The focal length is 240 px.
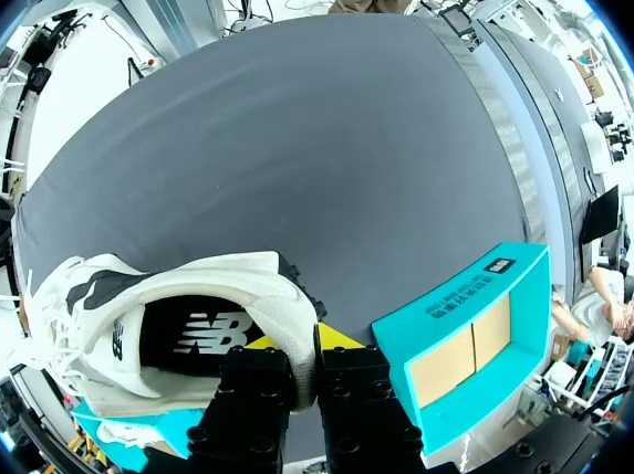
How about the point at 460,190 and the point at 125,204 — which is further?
the point at 460,190

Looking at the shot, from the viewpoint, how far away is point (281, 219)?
36.3 cm

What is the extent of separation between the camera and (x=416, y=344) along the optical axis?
26.8cm

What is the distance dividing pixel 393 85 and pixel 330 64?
133 mm

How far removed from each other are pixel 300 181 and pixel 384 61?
0.336 metres

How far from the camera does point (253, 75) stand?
352 millimetres

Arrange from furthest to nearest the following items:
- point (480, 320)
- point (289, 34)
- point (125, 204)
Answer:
point (480, 320) → point (289, 34) → point (125, 204)

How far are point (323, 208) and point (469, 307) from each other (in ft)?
0.911

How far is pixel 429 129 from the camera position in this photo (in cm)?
39.1

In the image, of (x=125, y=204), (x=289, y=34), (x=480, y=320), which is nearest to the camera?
(x=125, y=204)

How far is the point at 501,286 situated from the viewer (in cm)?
27.6

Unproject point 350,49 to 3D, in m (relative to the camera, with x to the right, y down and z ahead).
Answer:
(0.076, -0.396, 0.372)

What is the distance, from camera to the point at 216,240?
352 mm

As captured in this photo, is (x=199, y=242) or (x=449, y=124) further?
(x=449, y=124)

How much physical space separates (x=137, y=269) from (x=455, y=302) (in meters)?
0.552

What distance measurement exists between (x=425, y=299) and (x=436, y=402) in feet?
0.953

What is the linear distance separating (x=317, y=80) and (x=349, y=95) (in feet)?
0.220

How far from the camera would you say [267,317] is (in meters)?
0.100

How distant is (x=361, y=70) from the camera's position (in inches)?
14.75

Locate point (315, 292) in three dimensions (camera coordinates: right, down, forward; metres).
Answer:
(-0.001, 0.089, 0.371)

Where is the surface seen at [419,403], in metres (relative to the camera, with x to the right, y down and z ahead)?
(0.239, 0.379, 0.393)

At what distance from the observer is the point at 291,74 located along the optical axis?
360 mm

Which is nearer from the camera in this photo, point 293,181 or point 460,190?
point 293,181
